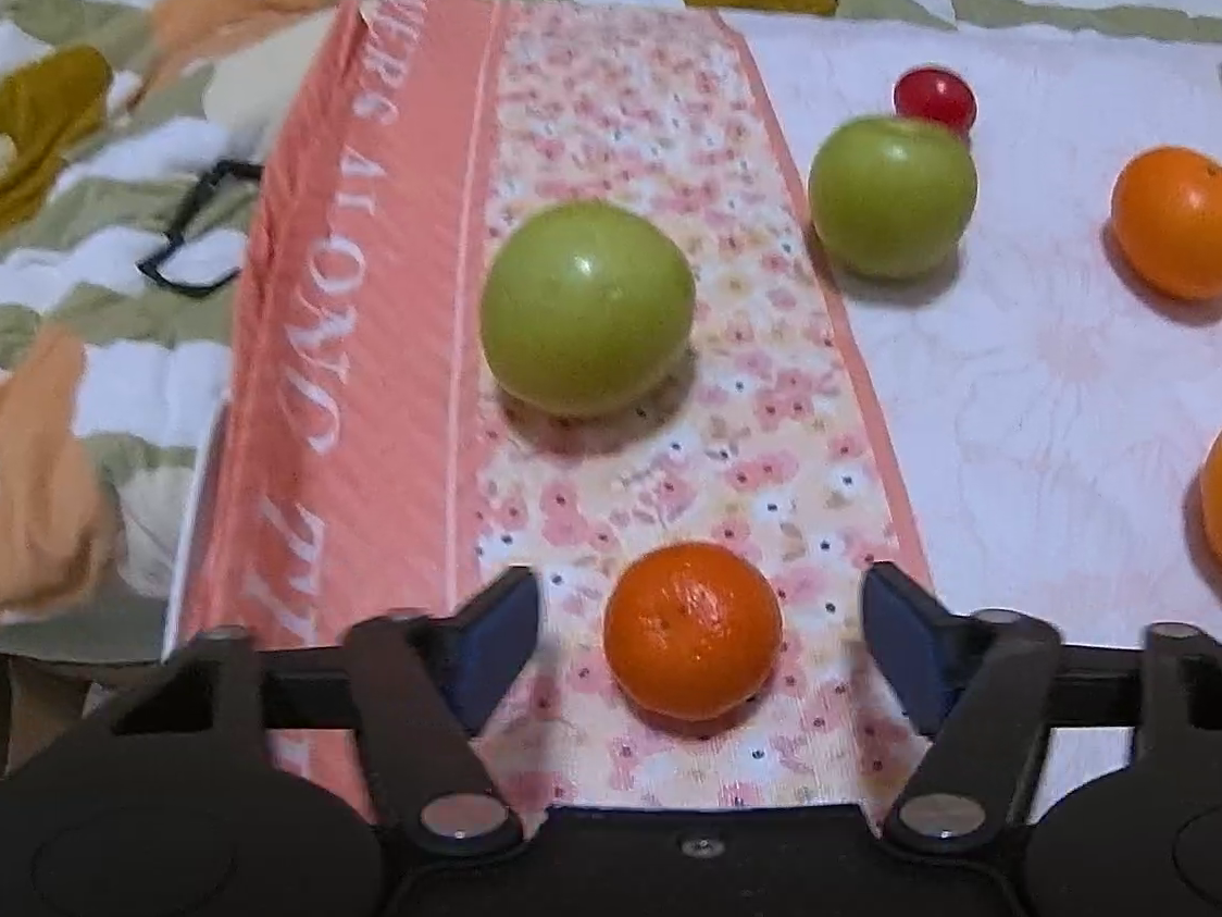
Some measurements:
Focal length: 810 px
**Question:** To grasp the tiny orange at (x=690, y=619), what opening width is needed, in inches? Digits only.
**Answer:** 1.4

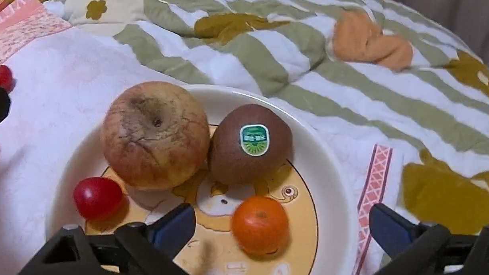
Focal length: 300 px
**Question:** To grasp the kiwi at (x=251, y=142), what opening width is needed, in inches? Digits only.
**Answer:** 2.4

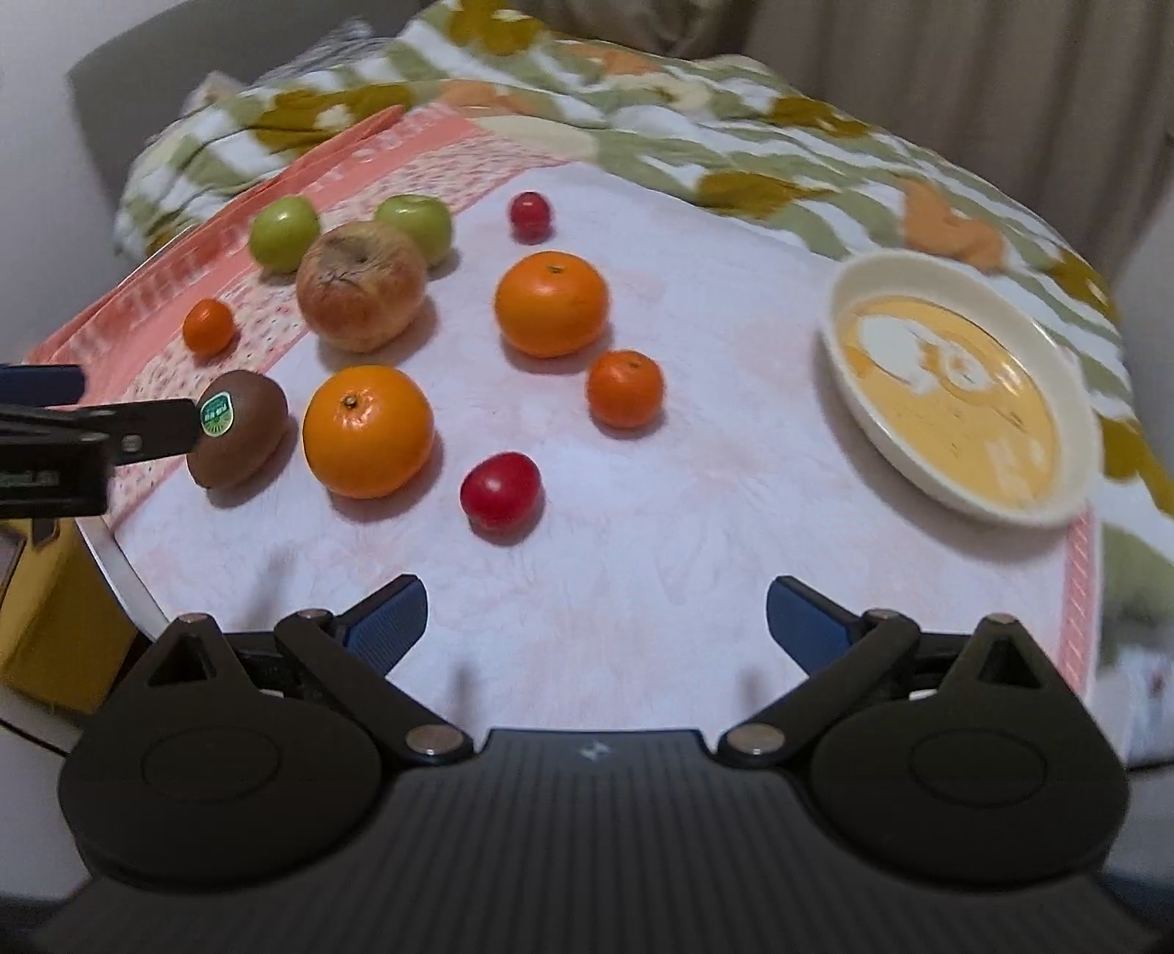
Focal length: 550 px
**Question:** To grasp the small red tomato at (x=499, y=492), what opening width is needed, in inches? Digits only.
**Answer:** 1.3

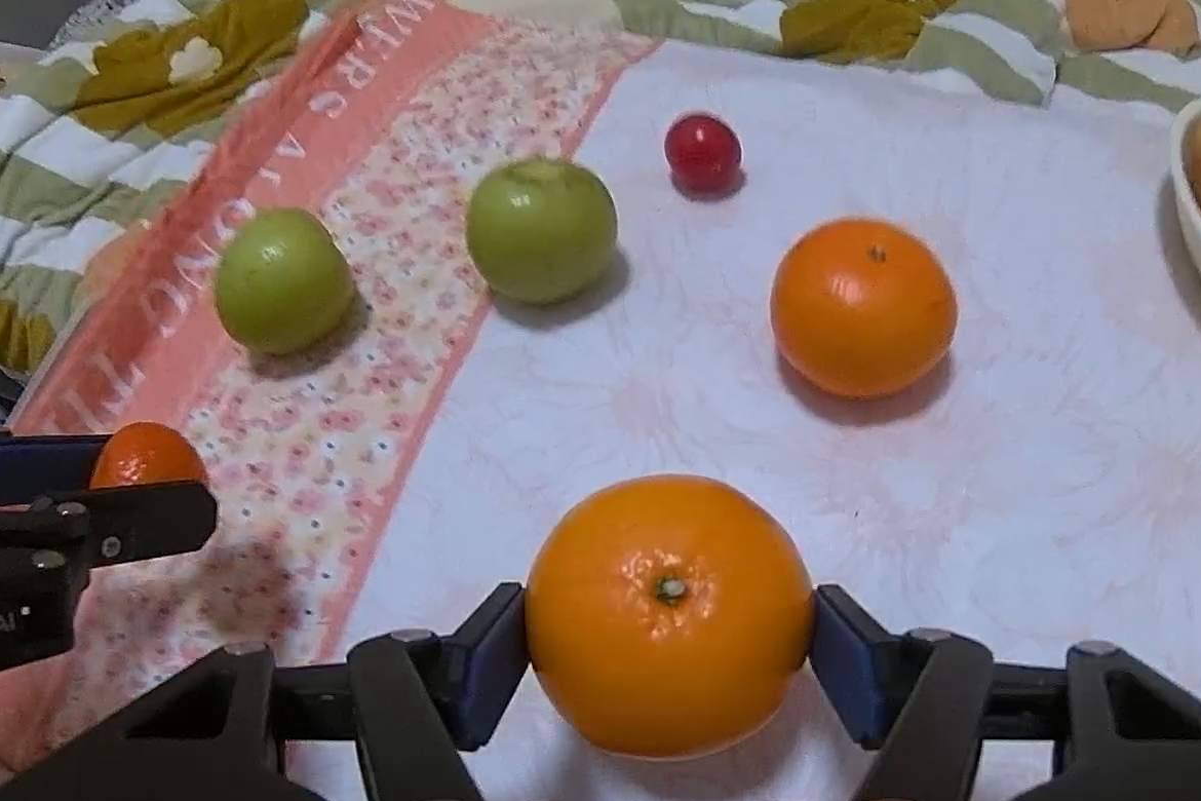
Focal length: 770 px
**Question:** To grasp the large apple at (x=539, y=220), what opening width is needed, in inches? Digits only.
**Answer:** 2.0

